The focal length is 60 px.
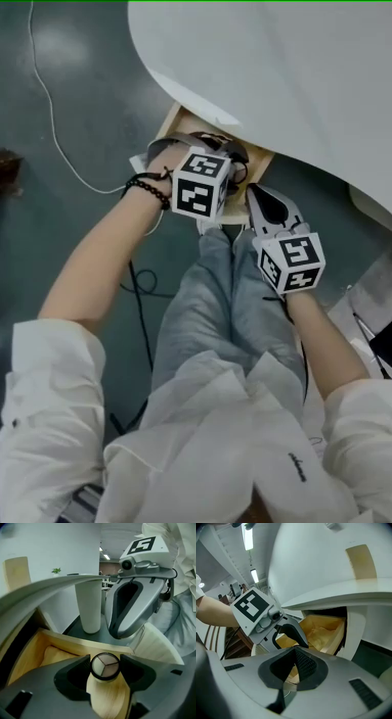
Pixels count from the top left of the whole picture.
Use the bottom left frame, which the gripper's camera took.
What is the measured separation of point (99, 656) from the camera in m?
0.07

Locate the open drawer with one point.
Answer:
(27, 653)

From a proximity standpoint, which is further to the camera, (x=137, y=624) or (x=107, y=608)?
(x=107, y=608)

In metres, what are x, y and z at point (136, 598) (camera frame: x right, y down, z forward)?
(0.060, -0.037, 0.085)

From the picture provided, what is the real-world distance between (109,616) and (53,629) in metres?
0.21

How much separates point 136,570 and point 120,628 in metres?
0.12

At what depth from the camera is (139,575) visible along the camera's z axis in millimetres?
91

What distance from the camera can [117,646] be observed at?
12.3cm

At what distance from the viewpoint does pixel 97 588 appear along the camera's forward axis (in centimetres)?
53.3

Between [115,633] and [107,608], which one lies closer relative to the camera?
[115,633]

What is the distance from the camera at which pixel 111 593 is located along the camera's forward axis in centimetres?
12.1

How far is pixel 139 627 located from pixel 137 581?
0.09m

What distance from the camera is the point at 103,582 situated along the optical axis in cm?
317.1

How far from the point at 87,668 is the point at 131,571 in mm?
183

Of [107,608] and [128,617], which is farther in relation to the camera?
[107,608]

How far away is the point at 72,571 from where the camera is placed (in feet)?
2.44

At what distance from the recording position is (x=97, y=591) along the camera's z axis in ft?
1.86

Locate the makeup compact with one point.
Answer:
[105, 666]

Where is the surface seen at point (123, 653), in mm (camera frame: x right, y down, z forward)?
(55, 69, 114)
